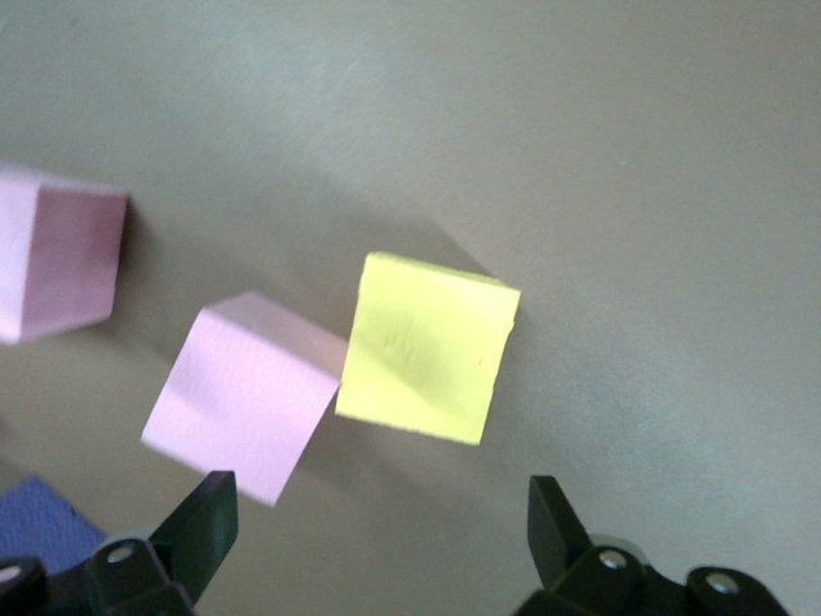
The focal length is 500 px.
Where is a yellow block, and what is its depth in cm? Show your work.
Position in the image: (431, 324)
Opposite edges: (407, 429), (445, 268)
Size in pixels = √((445 − 407)² + (429 − 268)²) = 165 px
Actual size ≈ 6.5 cm
Distance = focal length × actual size / size in pixels = 500 × 6.5 / 165 = 19.7 cm
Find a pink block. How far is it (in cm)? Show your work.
Position in the image: (252, 384)
Opposite edges: (178, 357), (316, 426)
Size in pixels = √((316 − 178)² + (426 − 357)²) = 154 px
Actual size ≈ 5.9 cm
Distance = focal length × actual size / size in pixels = 500 × 5.9 / 154 = 19.2 cm
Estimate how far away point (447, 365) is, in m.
0.193
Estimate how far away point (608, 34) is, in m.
0.228
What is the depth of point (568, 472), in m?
0.263
